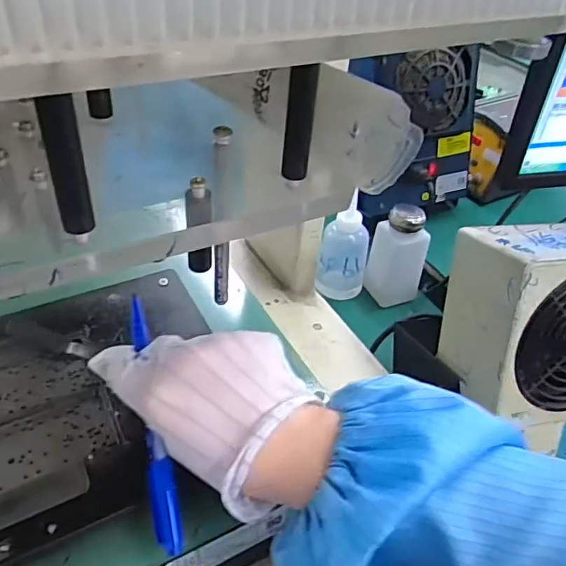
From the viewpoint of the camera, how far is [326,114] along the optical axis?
0.20 meters

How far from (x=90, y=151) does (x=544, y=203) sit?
1.834ft

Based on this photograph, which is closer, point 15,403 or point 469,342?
point 15,403

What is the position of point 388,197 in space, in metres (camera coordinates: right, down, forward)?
(0.136, -0.109, 0.682)

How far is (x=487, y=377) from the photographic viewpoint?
1.326ft

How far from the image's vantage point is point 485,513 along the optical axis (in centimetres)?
24.9

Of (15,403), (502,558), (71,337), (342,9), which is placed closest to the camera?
(342,9)

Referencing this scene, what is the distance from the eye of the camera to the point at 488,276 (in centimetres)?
39.9

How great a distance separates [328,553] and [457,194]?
0.58 meters

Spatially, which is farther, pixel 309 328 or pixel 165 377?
pixel 309 328

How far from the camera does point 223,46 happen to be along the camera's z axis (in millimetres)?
120

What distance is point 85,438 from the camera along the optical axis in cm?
31.9

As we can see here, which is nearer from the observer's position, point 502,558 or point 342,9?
point 342,9

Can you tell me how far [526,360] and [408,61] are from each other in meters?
0.37

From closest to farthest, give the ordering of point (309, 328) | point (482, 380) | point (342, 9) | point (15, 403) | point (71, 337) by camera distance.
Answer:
1. point (342, 9)
2. point (15, 403)
3. point (71, 337)
4. point (482, 380)
5. point (309, 328)

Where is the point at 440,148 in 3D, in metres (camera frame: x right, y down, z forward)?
(0.200, -0.171, 0.673)

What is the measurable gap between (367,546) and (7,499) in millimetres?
197

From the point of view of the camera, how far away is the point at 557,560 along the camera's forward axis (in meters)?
0.24

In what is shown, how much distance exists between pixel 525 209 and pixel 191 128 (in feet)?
1.75

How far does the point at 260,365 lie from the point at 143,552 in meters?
0.12

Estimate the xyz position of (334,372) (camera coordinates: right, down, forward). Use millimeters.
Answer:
(48, 84, 497)

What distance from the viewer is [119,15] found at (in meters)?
0.11

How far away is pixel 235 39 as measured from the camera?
0.12 metres
